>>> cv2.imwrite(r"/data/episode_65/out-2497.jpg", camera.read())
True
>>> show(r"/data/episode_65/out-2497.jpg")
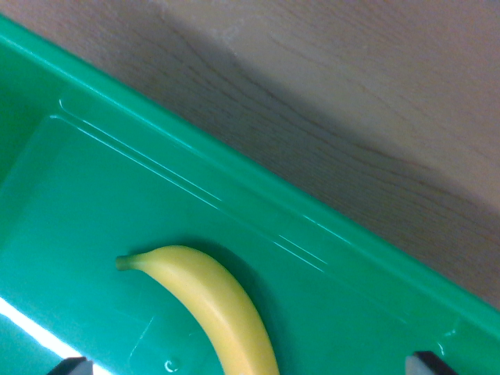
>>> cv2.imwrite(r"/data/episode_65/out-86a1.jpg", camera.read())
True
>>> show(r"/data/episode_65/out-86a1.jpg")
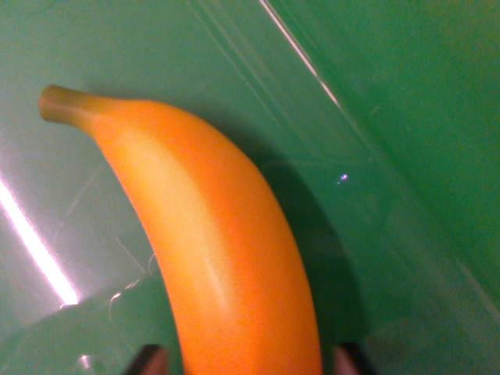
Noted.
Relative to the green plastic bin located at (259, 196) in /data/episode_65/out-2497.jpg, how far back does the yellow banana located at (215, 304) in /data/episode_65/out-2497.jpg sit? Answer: Just about 8.4 centimetres.
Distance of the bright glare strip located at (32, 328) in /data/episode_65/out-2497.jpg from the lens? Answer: It's about 34.8 centimetres away.
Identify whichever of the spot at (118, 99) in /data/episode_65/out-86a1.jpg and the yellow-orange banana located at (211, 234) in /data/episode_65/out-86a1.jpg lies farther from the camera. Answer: The spot at (118, 99) in /data/episode_65/out-86a1.jpg sits farther back.
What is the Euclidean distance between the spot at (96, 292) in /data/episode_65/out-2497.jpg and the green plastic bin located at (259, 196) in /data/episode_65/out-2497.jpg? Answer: Roughly 18.0 centimetres in a straight line.
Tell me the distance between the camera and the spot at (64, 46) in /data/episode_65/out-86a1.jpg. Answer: Around 15.1 centimetres.
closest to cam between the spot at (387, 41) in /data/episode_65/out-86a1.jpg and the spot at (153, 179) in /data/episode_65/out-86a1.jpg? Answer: The nearer one is the spot at (153, 179) in /data/episode_65/out-86a1.jpg.
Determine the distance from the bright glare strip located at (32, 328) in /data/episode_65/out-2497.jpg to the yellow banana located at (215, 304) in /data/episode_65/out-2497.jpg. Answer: I'd say 14.0 centimetres.
